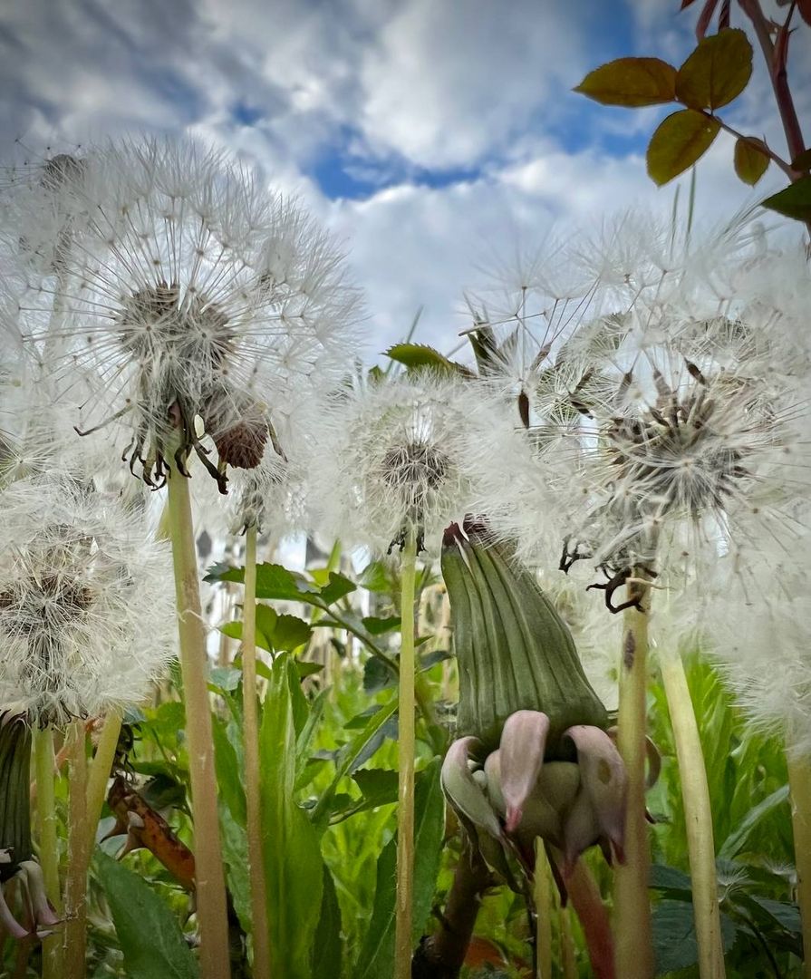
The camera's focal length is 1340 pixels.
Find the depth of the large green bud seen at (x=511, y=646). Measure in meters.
0.12
